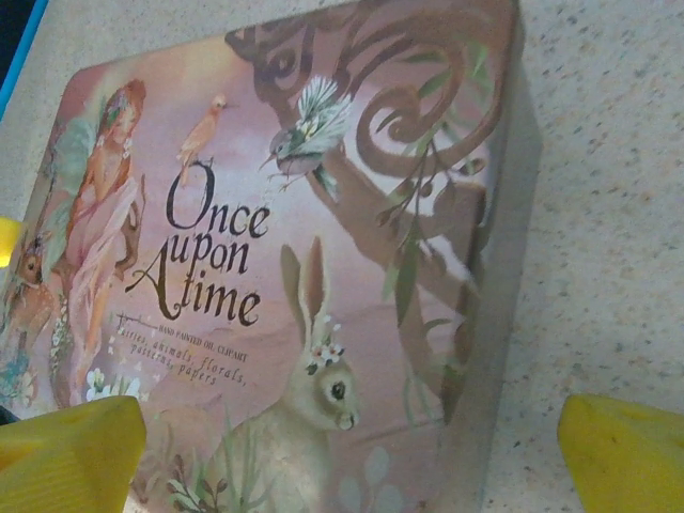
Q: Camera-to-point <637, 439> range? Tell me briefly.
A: Approximately 2.8 inches.
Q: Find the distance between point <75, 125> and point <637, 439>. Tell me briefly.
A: My estimate is 10.3 inches.
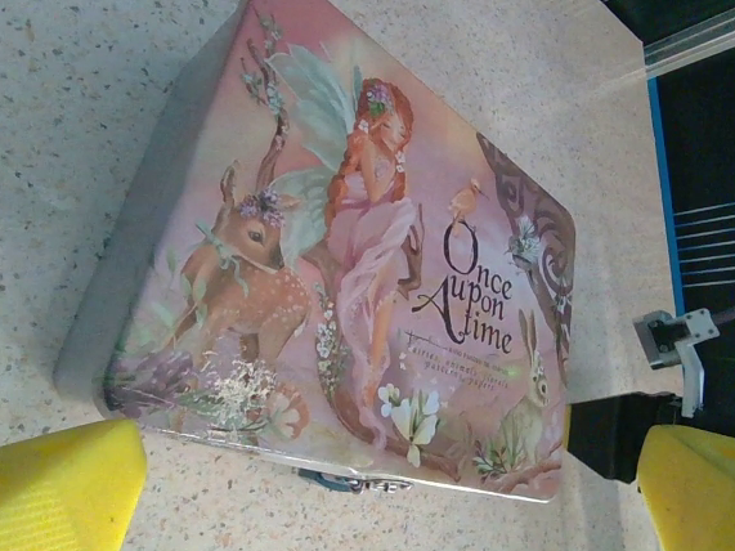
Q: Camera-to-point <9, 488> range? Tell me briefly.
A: Approximately 2.7 inches.
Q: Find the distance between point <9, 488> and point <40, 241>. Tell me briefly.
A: My estimate is 6.5 inches.
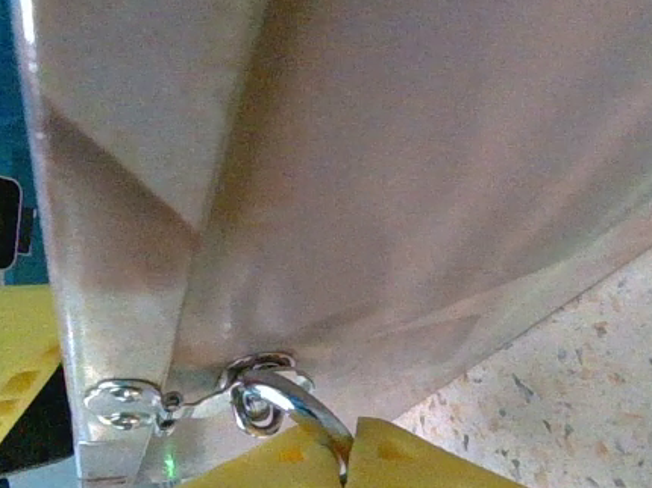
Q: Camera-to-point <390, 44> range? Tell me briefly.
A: Approximately 1.8 inches.
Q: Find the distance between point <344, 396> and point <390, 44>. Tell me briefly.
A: My estimate is 4.0 inches.
